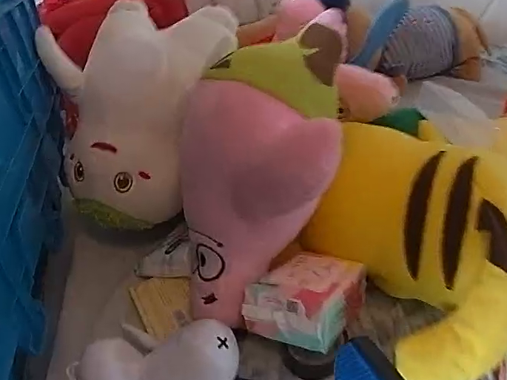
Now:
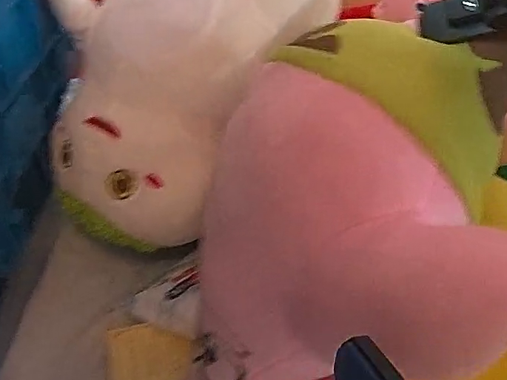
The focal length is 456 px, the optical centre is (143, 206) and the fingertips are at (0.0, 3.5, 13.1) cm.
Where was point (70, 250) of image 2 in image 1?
[88, 247]
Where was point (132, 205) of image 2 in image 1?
[131, 195]
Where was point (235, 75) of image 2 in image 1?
[184, 97]
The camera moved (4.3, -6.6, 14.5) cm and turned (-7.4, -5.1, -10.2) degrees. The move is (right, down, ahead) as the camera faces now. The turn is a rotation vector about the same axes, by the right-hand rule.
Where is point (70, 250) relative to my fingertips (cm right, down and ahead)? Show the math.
In image 1: (88, 247)
Lens distortion: small
Corrected for the turn = (88, 247) rotated by (7.4, 5.1, 10.2) degrees = (128, 181)
Disparity in y = 181 - 250 = -69 px
Pixels from centre = 181 - 206 = -25 px
Depth = (focal length * move down - pixels from centre * move ahead) / disparity = (456 * (-6.6) - (-25) * 14.5) / (-69) = (-3009.6 - (-362.5)) / (-69) = -2647.1 / (-69) = 38.4 cm
Right of the camera = (x - centre x) * depth / focal length = (70 - 143) * 38.4 / 456 = -6.1 cm
Down from the camera = (y - centre y) * depth / focal length = (250 - 206) * 38.4 / 456 = 3.7 cm
From the fingertips = (right, down, depth) - fingertips = (-6.1, 3.7, 38.4) - (0.0, 3.5, 13.1) = (-6.1, 0.2, 25.3) cm
Would the fingertips close on that exact spot? no
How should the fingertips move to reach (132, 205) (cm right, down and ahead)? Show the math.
In image 1: (131, 195)
Lens distortion: small
Corrected for the turn = (131, 195) rotated by (7.4, 5.1, 10.2) degrees = (179, 137)
Disparity in y = 137 - 205 = -68 px
Pixels from centre = 137 - 206 = -69 px
Depth = (focal length * move down - pixels from centre * move ahead) / disparity = (456 * (-6.6) - (-69) * 14.5) / (-68) = (-3009.6 - (-1000.5)) / (-68) = -2009.1 / (-68) = 29.5 cm
Right of the camera = (x - centre x) * depth / focal length = (132 - 143) * 29.5 / 456 = -0.7 cm
Down from the camera = (y - centre y) * depth / focal length = (205 - 206) * 29.5 / 456 = -0.1 cm
From the fingertips = (right, down, depth) - fingertips = (-0.7, -0.1, 29.5) - (0.0, 3.5, 13.1) = (-0.7, -3.6, 16.4) cm
Would the fingertips close on that exact spot? no
